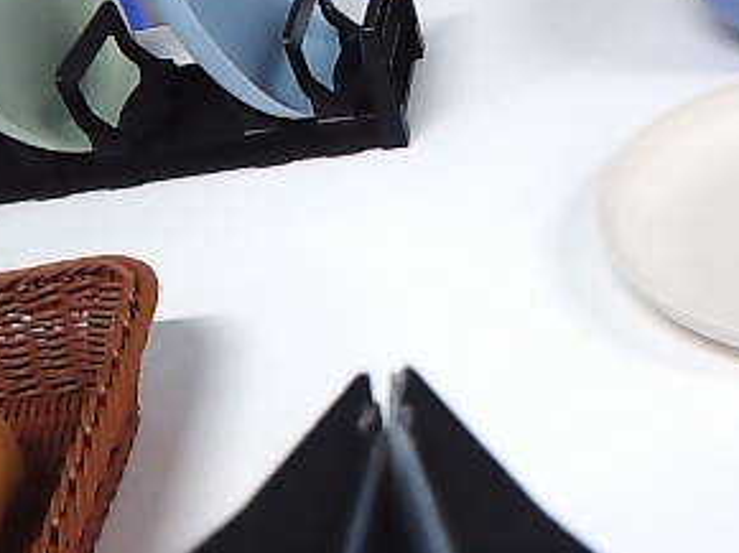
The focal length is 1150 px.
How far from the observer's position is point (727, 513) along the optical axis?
0.416 m

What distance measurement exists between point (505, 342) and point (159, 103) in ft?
1.027

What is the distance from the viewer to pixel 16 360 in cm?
52.7

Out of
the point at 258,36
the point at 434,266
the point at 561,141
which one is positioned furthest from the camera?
the point at 258,36

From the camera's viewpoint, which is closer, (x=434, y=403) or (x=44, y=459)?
(x=434, y=403)

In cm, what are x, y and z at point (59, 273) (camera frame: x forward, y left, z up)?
(51.2, 13.7, 0.1)

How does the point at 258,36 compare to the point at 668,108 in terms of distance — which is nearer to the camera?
the point at 668,108

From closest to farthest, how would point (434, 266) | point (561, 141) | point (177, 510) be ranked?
point (177, 510) < point (434, 266) < point (561, 141)

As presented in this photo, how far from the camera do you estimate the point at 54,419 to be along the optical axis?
0.522 meters

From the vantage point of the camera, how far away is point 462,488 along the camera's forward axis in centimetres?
10.2

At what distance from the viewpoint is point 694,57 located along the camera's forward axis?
0.651 meters

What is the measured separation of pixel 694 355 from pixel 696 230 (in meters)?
0.076

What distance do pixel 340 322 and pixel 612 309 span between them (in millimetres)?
128

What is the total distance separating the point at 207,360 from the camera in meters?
0.548

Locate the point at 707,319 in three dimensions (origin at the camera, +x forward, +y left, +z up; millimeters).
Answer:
(457, -134, -17)

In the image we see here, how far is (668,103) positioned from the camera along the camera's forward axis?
0.621m

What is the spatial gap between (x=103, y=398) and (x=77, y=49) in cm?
30.0

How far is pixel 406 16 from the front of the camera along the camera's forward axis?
70.7cm

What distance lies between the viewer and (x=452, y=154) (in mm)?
636

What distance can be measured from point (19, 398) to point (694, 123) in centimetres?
34.8

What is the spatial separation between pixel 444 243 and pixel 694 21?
0.772 ft

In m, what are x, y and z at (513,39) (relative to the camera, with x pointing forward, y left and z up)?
(0.720, -0.092, 0.151)
